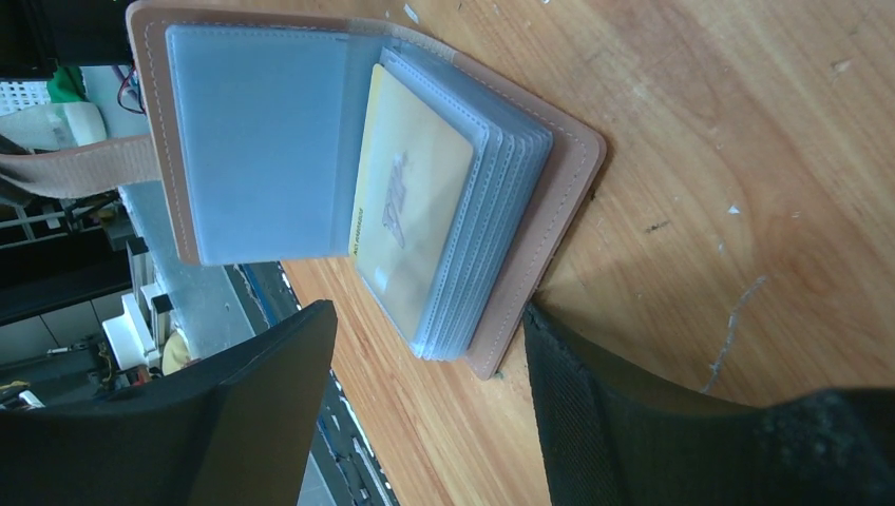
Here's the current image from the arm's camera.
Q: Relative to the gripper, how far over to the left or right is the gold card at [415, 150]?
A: Left 3 millimeters
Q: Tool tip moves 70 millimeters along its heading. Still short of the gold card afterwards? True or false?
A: False
